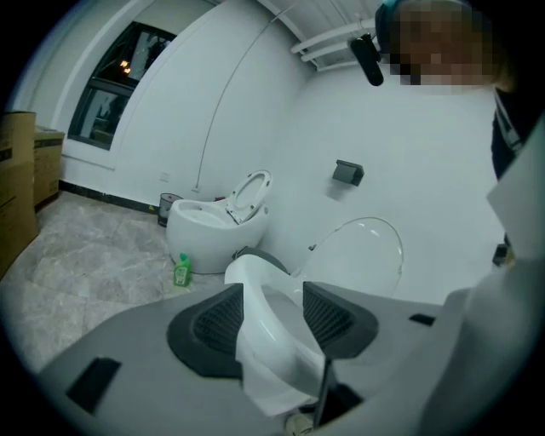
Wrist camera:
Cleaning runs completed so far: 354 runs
**Question:** Which one is less deep in the scene, the point at (291, 249) or the point at (248, 154)?
**Answer:** The point at (291, 249).

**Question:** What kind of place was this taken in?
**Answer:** It is a white-walled indoor room with a grey tiled floor and a window.

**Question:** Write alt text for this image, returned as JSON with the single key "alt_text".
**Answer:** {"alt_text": "Fisheye view from a gripper of two white toilets with raised lids, a green bottle on the floor and cardboard boxes near a window."}

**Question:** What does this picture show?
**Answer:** A wide-angle view past dark gripper jaws shows two white toilets with their lids up in a white-walled room, with a green bottle on the floor, cardboard boxes to the left and a person with a blurred face at the top right.

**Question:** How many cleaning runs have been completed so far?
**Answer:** 354 runs

**Question:** Give me the depth of the green bottle seen at (181, 271).
**Answer:** 59 cm.

